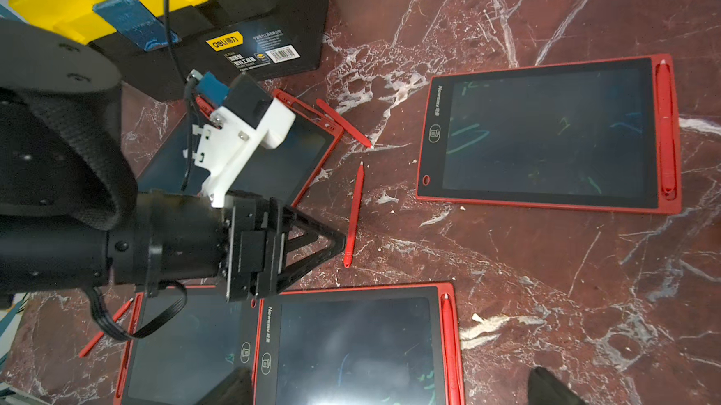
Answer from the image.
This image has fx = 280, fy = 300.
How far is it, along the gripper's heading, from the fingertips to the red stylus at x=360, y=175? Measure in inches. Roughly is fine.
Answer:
10 inches
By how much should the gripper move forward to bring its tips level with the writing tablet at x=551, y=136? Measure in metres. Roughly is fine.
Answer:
0.22 metres
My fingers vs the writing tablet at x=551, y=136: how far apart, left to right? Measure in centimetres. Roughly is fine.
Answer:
16 centimetres right
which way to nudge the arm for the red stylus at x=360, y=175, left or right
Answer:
Left
